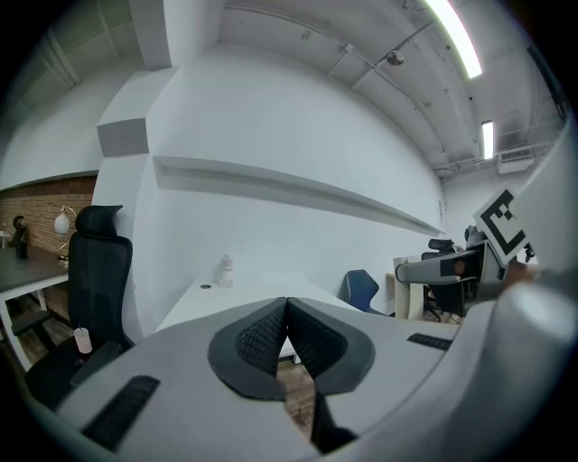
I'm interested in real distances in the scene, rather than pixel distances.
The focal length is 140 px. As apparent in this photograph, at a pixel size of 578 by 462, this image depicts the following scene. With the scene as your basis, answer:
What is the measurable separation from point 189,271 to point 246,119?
93.0 centimetres

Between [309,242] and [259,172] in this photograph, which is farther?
[309,242]

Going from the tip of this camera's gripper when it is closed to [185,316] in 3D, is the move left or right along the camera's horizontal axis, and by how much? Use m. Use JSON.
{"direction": "left", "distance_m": 0.355}

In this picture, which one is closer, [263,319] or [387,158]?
[263,319]

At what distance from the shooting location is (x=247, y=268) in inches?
31.06

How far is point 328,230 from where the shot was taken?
991 millimetres

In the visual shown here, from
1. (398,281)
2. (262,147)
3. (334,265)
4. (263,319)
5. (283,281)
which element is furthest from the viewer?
(334,265)

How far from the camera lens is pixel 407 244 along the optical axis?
1491 millimetres

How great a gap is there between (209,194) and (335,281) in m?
1.09

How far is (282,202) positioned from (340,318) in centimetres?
83.4

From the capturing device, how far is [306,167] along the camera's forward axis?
2.501ft

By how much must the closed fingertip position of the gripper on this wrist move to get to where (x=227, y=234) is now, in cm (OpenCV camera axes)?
(-35.2, -4.0, 63.8)

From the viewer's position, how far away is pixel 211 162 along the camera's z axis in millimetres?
610

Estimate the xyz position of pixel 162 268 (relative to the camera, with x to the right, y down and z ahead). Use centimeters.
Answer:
(-71.7, 21.1, 60.7)

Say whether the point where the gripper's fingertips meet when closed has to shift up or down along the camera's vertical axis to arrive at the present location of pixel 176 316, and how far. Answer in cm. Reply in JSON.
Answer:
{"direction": "down", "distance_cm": 23.3}

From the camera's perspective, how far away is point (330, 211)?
997mm

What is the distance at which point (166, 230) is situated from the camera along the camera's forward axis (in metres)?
0.62

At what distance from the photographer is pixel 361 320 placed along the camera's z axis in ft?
0.20

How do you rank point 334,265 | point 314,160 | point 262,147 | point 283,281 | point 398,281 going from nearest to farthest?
point 398,281 < point 262,147 < point 314,160 < point 283,281 < point 334,265

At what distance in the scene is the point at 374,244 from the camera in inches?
47.18

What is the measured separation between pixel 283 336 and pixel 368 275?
1.29 m

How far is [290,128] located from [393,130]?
5.120 ft

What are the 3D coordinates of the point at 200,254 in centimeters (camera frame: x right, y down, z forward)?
(-48.8, 12.6, 69.6)

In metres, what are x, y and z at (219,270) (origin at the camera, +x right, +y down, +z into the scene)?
(-0.390, 0.225, 0.733)

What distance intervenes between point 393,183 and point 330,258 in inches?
39.68

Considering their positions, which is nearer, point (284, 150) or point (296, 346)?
point (296, 346)

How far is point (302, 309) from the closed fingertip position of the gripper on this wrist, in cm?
2.9
